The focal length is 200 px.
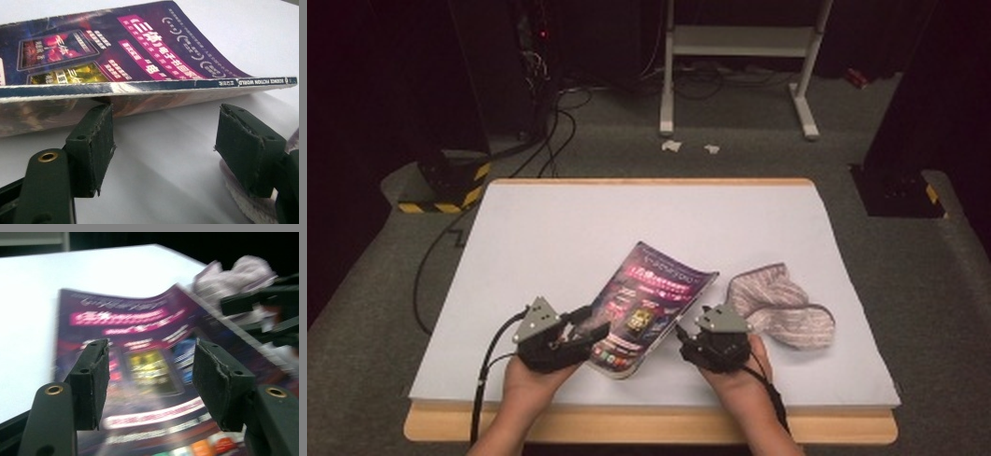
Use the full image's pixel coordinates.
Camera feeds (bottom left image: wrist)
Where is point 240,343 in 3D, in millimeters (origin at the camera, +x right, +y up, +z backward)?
(86, 0, -200)

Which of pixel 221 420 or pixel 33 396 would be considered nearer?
pixel 221 420

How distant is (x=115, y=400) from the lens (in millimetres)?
171

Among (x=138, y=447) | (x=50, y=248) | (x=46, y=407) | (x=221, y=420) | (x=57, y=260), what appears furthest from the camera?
(x=50, y=248)

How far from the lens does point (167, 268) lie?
482 mm

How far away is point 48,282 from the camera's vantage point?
31.6 centimetres

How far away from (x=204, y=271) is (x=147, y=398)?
0.305 meters

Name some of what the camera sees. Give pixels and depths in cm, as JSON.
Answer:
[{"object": "cloth", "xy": [236, 271], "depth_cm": 34.7}, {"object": "cover", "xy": [139, 320], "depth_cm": 27.3}]

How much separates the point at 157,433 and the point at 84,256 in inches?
16.25

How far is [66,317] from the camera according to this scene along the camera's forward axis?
0.776ft

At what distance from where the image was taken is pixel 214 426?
0.572 feet

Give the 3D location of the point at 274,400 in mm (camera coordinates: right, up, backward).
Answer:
(38, -17, -65)

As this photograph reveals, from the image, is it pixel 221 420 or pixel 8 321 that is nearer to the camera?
pixel 221 420

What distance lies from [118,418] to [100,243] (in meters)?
2.184

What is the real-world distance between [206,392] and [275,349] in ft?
0.860

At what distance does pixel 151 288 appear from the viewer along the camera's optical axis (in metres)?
0.378

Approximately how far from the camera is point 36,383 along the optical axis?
17.2cm

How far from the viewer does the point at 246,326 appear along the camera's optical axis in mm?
202
